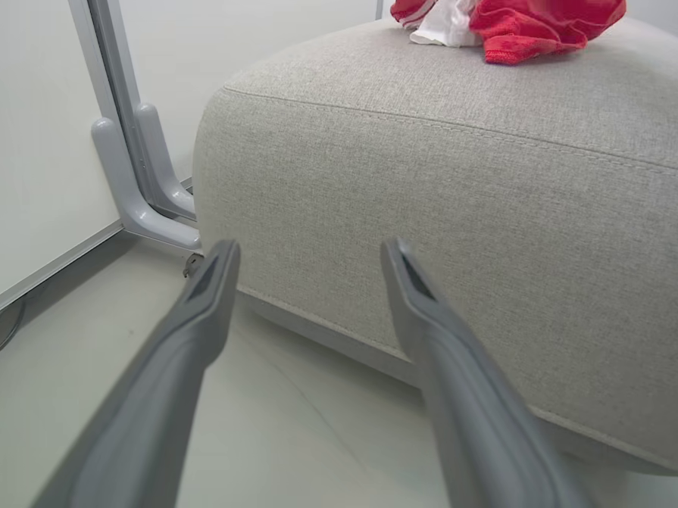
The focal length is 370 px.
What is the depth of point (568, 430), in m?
0.295
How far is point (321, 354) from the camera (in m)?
0.492
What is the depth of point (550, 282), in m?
0.244
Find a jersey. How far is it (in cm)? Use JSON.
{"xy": [517, 8], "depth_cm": 28.7}
